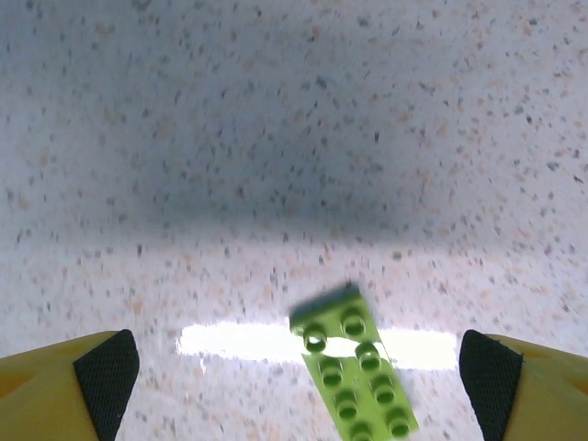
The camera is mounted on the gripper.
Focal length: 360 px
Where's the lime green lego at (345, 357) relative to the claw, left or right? Right
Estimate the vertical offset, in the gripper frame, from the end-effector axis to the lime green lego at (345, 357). 45 mm down
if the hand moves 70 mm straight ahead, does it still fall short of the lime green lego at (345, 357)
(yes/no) No
